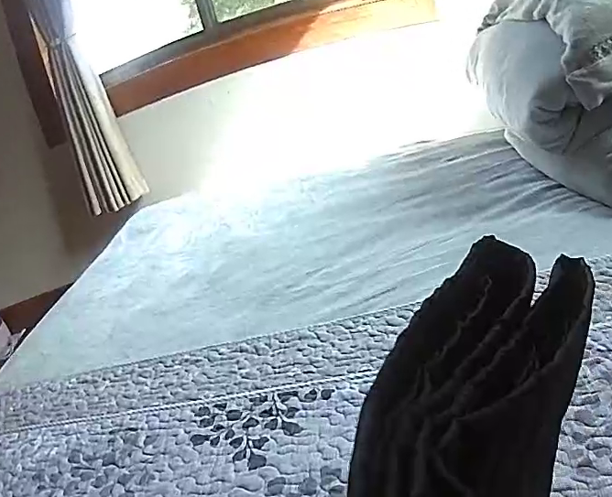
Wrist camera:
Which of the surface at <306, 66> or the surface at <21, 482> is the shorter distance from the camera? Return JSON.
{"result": "surface at <21, 482>"}
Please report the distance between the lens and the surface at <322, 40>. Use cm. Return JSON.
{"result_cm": 204}
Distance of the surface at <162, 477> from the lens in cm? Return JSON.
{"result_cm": 60}
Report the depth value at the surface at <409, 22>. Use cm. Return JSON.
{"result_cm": 196}
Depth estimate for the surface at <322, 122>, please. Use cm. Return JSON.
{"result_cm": 214}
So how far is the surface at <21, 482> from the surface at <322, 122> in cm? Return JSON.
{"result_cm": 173}
